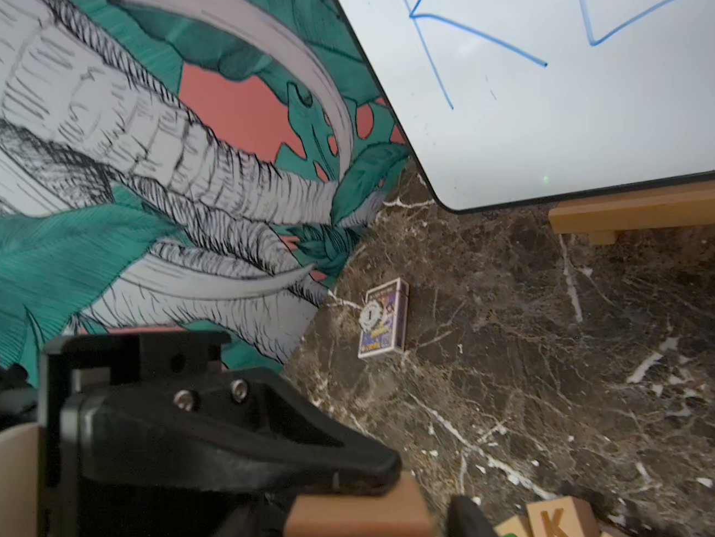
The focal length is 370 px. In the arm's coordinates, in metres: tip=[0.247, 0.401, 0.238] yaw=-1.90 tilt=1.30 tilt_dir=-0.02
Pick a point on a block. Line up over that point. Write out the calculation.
Block: at (564, 525)
Spot straight below the gripper: (354, 506)
Offset right in the picture ≈ -0.023 m, after correcting for the viewing angle (in raw pixels, the point is right of the landing spot)
Offset up in the picture ≈ 0.023 m, after correcting for the viewing angle (in raw pixels, the point is below the landing spot)
Picture right, in the arm's axes = (cos(yaw), sin(yaw)) = (cos(-1.90), sin(-1.90)) = (-0.323, -0.946)
Picture up, in the arm's axes = (-sin(yaw), cos(yaw)) = (0.946, -0.323)
Move = offset right * picture right + offset up * picture up = -0.023 * (-0.323, -0.946) + 0.023 * (0.946, -0.323) = (0.029, 0.014) m
New position = tip + move = (0.247, 0.401) + (0.029, 0.014) = (0.276, 0.415) m
Distance to move = sqrt(0.029^2 + 0.014^2) = 0.032 m
Lined up before the move (within 0.02 m)? 0.032 >= 0.02, so no
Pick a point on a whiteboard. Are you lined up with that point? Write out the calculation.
Whiteboard: at (568, 73)
Spot straight below the gripper: (354, 506)
Offset right in the picture ≈ 0.098 m
Offset up in the picture ≈ 0.224 m
Picture right, in the arm's axes = (cos(yaw), sin(yaw)) = (cos(-1.90), sin(-1.90)) = (-0.323, -0.946)
Picture up, in the arm's axes = (-sin(yaw), cos(yaw)) = (0.946, -0.323)
Move = offset right * picture right + offset up * picture up = 0.098 * (-0.323, -0.946) + 0.224 * (0.946, -0.323) = (0.180, -0.165) m
New position = tip + move = (0.247, 0.401) + (0.180, -0.165) = (0.427, 0.236) m
Distance to move = sqrt(0.180^2 + (-0.165)^2) = 0.244 m
Lined up (within 0.02 m)? 0.244 >= 0.02, so no
